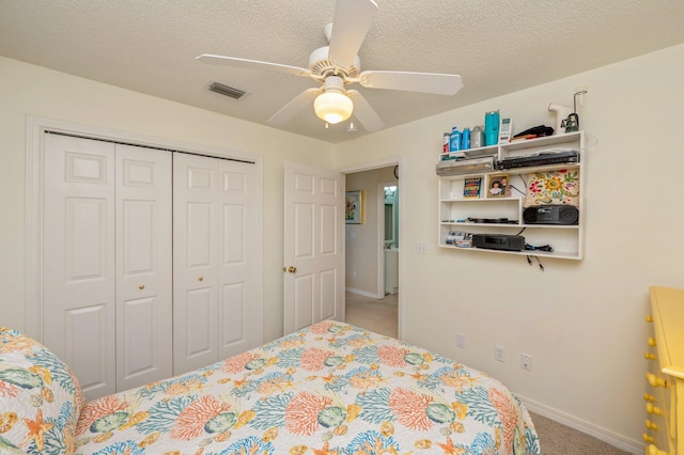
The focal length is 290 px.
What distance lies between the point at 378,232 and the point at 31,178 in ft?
13.9

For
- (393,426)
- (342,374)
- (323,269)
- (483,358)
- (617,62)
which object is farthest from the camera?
(323,269)

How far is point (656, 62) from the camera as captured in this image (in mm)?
1682

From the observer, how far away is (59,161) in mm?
1996

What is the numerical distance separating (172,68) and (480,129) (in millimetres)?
2198

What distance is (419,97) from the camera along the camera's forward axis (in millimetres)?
2287

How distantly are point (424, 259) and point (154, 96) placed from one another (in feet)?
8.76

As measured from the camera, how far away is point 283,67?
1256mm

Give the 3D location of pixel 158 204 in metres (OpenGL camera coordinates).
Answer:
(-1.50, 0.19, -2.41)

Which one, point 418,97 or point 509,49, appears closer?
point 509,49

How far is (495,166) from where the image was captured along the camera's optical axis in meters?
2.11

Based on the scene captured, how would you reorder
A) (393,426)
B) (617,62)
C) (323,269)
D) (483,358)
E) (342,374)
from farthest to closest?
1. (323,269)
2. (483,358)
3. (617,62)
4. (342,374)
5. (393,426)

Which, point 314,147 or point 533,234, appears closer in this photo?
point 533,234

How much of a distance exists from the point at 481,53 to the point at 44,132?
2801 millimetres

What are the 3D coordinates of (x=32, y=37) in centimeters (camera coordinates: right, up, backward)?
(-166, 102, -158)

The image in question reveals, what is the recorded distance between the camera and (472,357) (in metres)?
2.49

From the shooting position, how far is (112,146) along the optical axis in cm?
220

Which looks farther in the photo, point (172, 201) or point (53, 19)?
point (172, 201)

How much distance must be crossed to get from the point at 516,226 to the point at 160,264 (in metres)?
2.81

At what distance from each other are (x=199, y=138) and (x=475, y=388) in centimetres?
269

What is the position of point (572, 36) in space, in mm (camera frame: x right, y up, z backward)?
(1204, 997, -1541)

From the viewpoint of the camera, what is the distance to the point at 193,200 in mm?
2600

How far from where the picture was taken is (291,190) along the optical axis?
2969 millimetres
